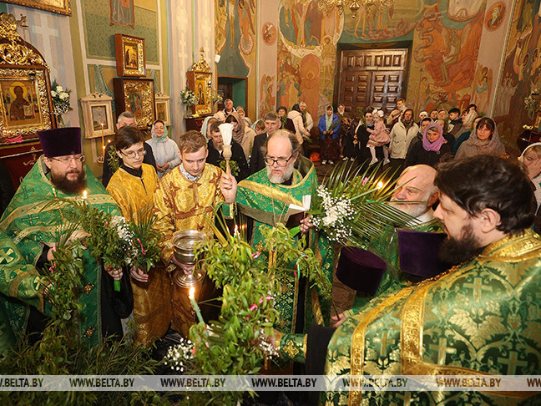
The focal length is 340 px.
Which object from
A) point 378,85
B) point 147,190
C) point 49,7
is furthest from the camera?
point 378,85

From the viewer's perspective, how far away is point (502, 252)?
1.48m

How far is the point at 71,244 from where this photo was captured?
76.1 inches

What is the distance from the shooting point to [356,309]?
1794 mm

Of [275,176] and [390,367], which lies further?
[275,176]

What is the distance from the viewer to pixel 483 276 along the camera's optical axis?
146cm

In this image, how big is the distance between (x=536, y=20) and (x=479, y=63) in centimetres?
351

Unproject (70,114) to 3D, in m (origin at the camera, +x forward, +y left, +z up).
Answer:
(7.08, 4.34, 1.93)

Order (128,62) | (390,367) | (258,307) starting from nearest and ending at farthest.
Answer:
(258,307), (390,367), (128,62)

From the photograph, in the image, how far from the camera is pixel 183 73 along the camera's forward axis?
11.0 metres

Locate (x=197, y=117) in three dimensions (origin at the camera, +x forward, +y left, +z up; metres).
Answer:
(11.36, 2.48, 2.87)

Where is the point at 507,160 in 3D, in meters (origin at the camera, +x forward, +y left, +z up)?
(1.56, -0.99, 0.18)

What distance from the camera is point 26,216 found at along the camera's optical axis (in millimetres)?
2567

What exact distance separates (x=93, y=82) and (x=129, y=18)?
6.96 ft

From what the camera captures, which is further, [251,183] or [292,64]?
[292,64]

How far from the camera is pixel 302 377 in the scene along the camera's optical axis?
1.75 meters

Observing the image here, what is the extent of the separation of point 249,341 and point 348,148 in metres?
13.4

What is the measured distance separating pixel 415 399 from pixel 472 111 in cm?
1286

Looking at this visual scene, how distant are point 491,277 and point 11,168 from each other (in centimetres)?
697

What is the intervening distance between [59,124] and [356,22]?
14761 millimetres

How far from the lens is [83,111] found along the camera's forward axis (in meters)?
7.34

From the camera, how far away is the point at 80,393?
1.44 metres

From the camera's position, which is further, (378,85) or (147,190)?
(378,85)
